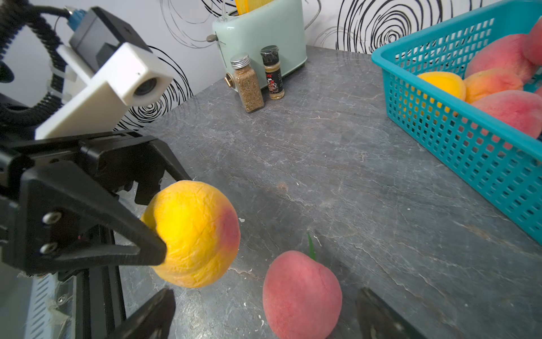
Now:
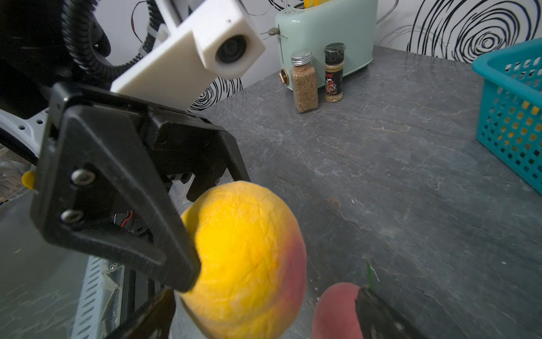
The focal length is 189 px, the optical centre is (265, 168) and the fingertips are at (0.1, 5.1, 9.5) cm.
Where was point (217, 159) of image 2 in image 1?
[154, 164]
